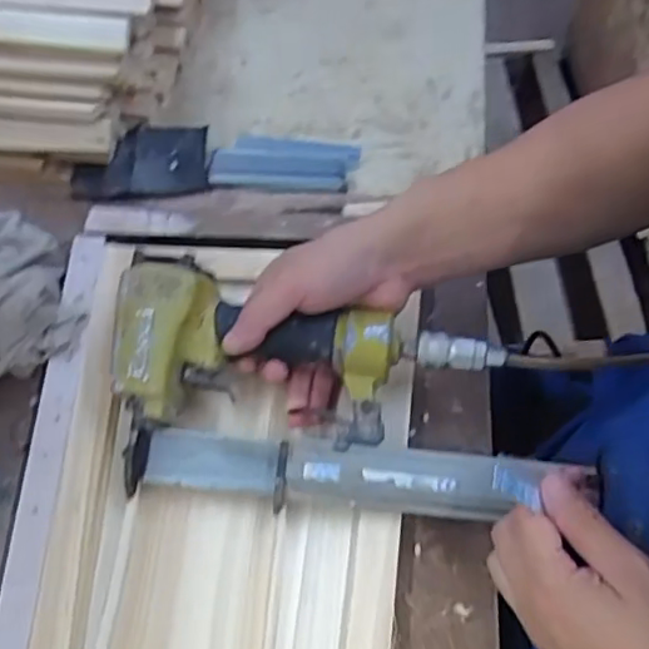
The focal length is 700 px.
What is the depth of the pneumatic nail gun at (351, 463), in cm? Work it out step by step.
Edges: (129, 436), (556, 469)
Physical size: about 28.9 cm
Size in the image = sqrt((556 - 129)^2 + (469 - 436)^2) = 428 px
Distance from the camera = focal length * physical size / size in the image = 700 * 28.9 / 428 = 47.3 cm
